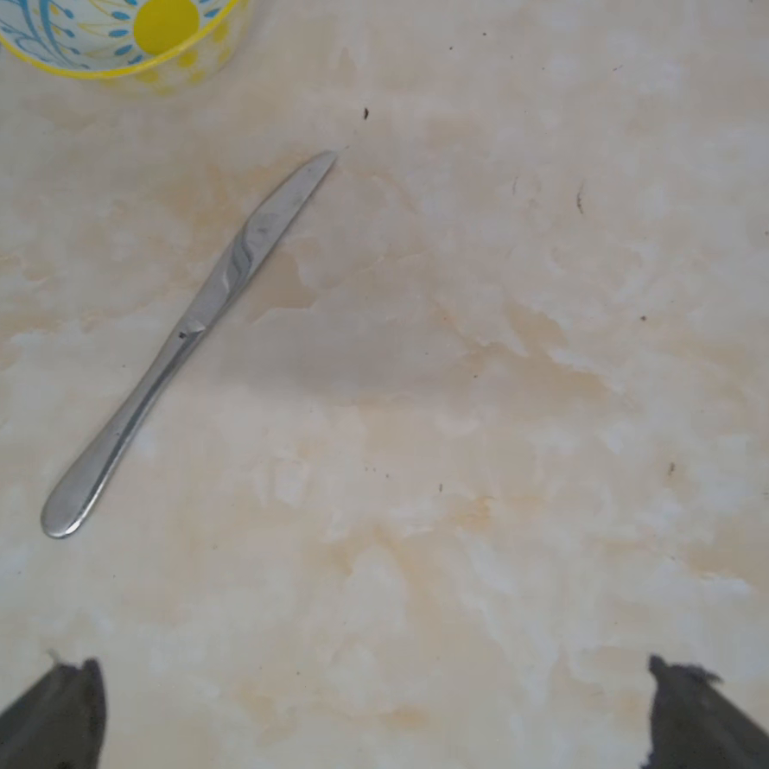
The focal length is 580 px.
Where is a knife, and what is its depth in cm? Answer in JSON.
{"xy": [184, 341], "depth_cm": 23.6}
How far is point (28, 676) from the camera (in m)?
0.217
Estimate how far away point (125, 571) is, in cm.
22.3
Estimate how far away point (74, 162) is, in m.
0.260
